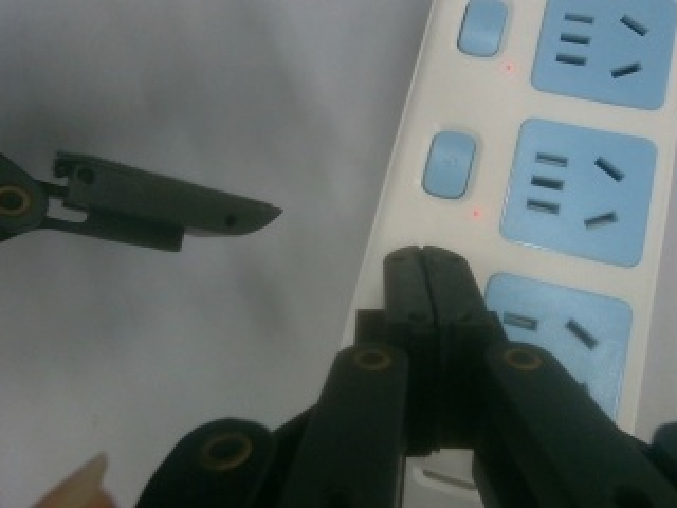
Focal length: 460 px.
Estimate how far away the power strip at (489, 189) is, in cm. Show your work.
True span ~ 6.9 cm
Edge pixels: (388, 174), (664, 216)
Span in pixels = sqrt((664 - 388)**2 + (216 - 174)**2) = 279 px
Distance = focal length * true span / span in pixels = 460 * 6.9 / 279 = 11.4 cm
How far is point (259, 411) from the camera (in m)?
0.139
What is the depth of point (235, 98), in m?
0.161
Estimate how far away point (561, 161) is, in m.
0.116
